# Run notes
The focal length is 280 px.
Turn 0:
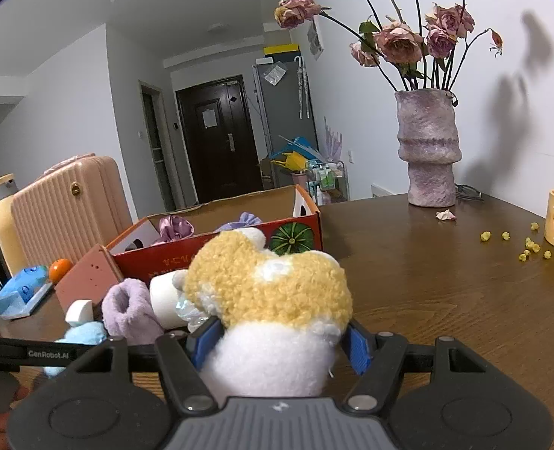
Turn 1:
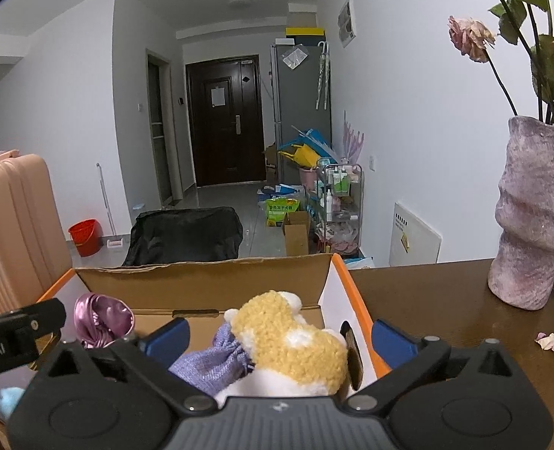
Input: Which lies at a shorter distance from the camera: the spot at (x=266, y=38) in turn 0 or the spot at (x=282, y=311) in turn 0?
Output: the spot at (x=282, y=311) in turn 0
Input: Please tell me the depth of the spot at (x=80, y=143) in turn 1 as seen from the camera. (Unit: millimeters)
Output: roughly 2174mm
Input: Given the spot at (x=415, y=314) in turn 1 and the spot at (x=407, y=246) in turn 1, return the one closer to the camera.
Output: the spot at (x=415, y=314) in turn 1
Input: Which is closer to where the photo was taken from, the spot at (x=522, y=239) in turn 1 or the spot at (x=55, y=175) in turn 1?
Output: the spot at (x=522, y=239) in turn 1
